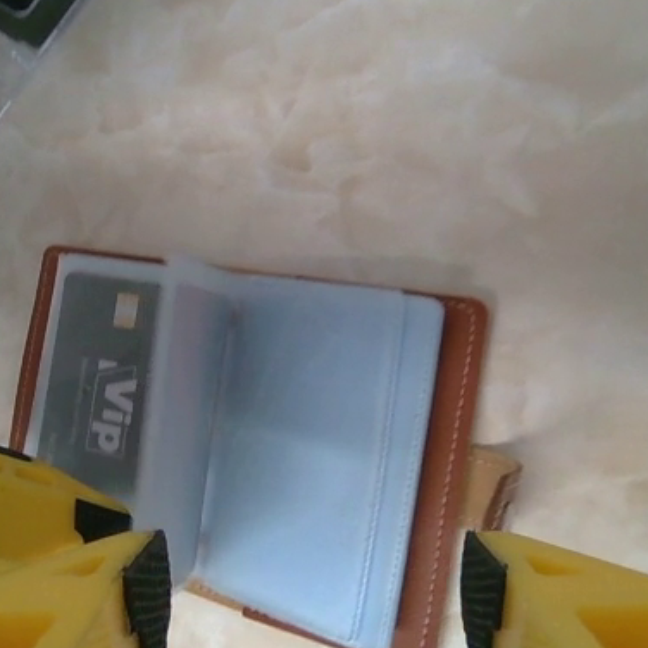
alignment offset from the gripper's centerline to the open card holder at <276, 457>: left 0.01 meters, down 0.05 meters
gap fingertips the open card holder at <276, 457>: 0.11 meters
